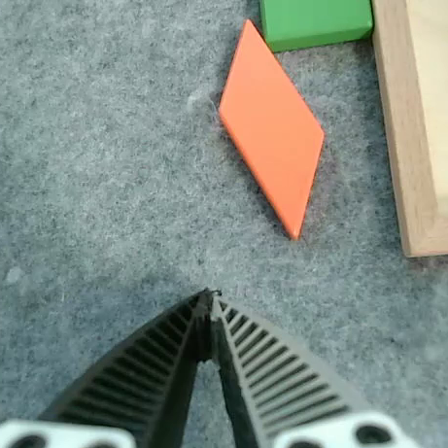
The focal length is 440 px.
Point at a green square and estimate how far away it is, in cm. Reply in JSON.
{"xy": [316, 19], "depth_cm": 14.2}
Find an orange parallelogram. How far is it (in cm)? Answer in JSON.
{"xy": [272, 125], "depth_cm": 13.6}
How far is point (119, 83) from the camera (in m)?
0.158
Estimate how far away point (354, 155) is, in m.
0.140
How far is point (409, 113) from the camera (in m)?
0.133
